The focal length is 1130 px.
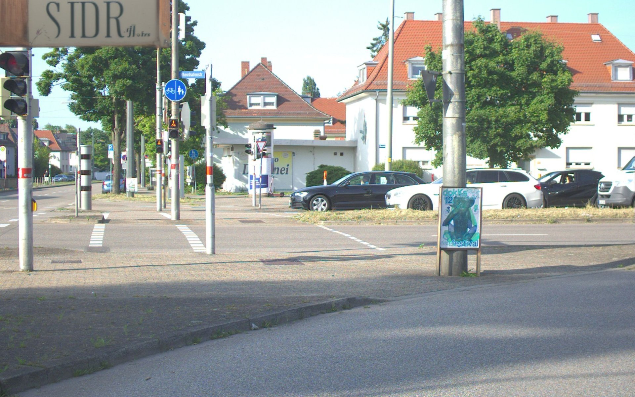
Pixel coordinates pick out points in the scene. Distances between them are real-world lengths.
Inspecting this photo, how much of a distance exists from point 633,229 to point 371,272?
1290cm

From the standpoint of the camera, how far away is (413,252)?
20777mm

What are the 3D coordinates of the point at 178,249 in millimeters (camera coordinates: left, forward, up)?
(2615, 21588, -1041)

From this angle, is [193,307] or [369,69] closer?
[193,307]

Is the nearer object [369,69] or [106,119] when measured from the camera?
[106,119]

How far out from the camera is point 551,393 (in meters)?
7.96

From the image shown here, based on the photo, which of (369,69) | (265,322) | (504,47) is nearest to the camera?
(265,322)

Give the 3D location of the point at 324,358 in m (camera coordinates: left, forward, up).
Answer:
(-0.08, 9.25, -1.33)

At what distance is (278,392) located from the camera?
25.7ft

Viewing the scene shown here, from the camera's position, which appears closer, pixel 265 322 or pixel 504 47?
pixel 265 322

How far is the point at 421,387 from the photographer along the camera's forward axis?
26.4ft

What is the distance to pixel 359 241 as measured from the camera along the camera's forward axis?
2375 cm

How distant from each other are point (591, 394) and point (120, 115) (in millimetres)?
61265

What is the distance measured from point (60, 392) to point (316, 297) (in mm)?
5844

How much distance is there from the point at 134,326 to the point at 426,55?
214 ft

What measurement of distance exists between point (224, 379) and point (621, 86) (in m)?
68.3

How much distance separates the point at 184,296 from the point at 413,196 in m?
21.7

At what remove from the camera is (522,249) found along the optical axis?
20.5 meters

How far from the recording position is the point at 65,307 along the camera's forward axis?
11.3 metres

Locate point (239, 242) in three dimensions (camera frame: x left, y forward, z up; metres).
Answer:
(1.55, 23.27, -0.97)

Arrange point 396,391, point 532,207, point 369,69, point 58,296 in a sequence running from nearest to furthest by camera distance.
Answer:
point 396,391 → point 58,296 → point 532,207 → point 369,69

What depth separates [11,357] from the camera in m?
8.32

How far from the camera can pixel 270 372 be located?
28.1 feet
